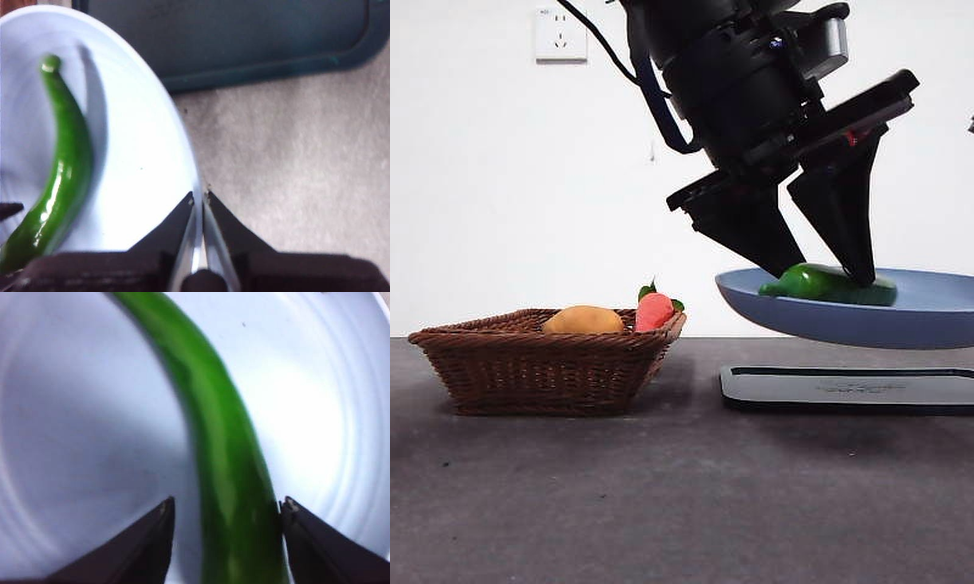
**gripper axis vs the plate at <48, 404>: inside 4.7 centimetres?**
No.

**How much more must the gripper move forward for its fingers to be level with the plate at <48, 404>?**
Roughly 7.6 centimetres.

**fingertips to the pepper at <216, 444>, forward component along the gripper's axis only?**
Roughly 6.4 centimetres.

